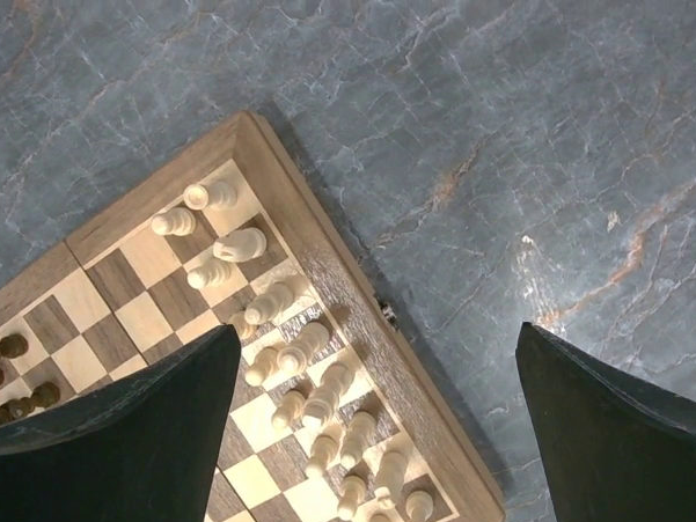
Q1. sideways offset the board at (104,307) vs gripper
A1. left 17.2 cm

Q2. Give me the range from the camera to the board at (104,307).
A2. 31.1 cm

